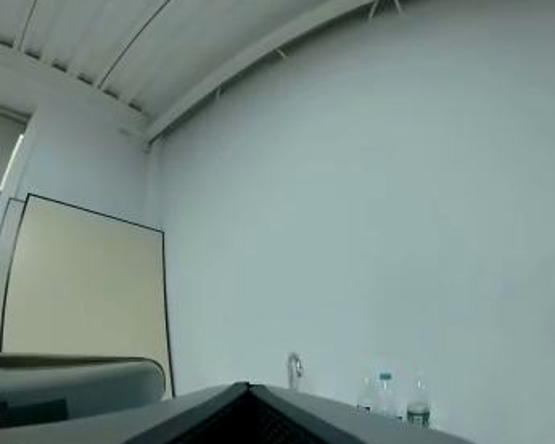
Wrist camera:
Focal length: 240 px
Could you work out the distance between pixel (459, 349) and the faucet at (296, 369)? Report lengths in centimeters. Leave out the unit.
54.6

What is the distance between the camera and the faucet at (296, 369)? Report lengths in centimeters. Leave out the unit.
75.3

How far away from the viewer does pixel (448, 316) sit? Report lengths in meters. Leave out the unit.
0.658

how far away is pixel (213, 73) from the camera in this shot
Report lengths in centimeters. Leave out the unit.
161.5

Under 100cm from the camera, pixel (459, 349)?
yes

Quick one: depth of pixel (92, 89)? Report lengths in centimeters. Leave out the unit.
170.9

